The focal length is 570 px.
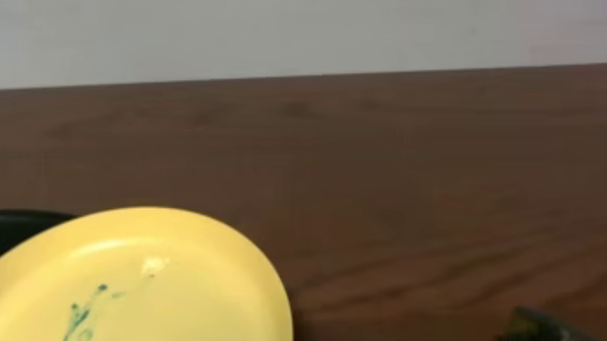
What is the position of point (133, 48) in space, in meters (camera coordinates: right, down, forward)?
(-0.177, -0.129, 0.572)

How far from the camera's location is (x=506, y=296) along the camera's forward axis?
361 mm

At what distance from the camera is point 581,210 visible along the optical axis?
1.472ft

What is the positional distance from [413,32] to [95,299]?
485 millimetres

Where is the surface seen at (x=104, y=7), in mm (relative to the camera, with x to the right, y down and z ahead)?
(-199, -163, 541)

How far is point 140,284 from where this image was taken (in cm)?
30.5

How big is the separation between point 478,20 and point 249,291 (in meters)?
0.496

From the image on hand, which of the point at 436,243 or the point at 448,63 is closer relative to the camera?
the point at 436,243

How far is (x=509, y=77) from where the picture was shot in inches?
26.46

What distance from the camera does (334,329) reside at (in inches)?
12.78

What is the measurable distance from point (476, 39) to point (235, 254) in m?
0.485

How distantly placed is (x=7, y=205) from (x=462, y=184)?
0.349 meters

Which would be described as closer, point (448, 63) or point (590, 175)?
point (590, 175)

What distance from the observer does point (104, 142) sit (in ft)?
1.600

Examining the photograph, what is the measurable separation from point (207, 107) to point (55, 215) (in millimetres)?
237

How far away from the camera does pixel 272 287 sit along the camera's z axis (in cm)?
27.6

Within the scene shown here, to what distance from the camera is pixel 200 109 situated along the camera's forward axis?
55.7 centimetres

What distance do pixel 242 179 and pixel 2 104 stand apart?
0.939 feet

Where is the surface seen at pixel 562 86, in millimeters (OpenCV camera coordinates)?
(270, -90, 653)

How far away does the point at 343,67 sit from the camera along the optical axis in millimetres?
657

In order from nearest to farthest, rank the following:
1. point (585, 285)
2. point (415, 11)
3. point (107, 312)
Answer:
point (107, 312), point (585, 285), point (415, 11)

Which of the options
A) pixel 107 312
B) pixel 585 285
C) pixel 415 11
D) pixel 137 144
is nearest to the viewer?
pixel 107 312

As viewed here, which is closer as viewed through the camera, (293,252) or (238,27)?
(293,252)
